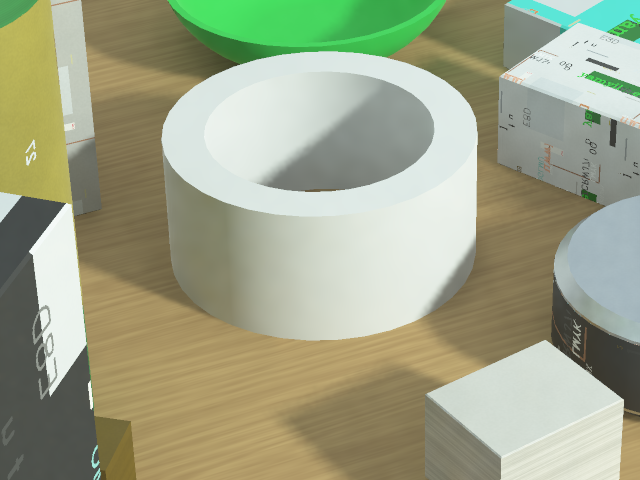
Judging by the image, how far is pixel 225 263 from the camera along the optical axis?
71.4 centimetres

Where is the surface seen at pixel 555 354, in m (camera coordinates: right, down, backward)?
(0.069, 0.034, -0.657)

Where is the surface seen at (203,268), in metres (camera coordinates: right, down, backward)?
(-0.038, 0.009, -0.724)

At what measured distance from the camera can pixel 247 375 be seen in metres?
0.705

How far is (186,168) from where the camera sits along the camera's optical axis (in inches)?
28.24

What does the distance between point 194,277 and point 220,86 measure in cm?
7.1

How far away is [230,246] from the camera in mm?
709

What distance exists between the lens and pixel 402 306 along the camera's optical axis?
0.720m

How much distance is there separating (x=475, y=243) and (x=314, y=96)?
7.7 cm

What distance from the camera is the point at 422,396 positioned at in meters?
0.694

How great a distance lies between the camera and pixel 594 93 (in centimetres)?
77.0

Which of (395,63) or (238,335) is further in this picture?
(395,63)

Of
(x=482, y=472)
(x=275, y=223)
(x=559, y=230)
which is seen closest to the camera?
(x=482, y=472)

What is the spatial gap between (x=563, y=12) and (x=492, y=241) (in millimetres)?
118

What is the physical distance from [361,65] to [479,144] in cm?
6.9

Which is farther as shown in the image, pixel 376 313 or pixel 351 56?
pixel 351 56

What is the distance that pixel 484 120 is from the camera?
0.829m

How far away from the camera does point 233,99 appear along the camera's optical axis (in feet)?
2.482

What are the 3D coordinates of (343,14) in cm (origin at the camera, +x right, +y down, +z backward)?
(0.9, -9.0, -89.2)

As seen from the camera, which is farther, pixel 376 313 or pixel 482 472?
pixel 376 313

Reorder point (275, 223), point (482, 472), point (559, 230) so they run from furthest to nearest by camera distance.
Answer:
point (559, 230), point (275, 223), point (482, 472)

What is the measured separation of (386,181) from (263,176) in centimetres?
8.6

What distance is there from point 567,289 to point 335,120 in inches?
5.13
